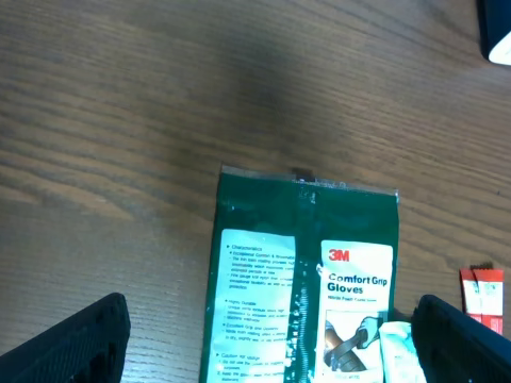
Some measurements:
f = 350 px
- Do you know how far the fingertips are from the red packet? [millimetres] Format: JSON
- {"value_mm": 249}
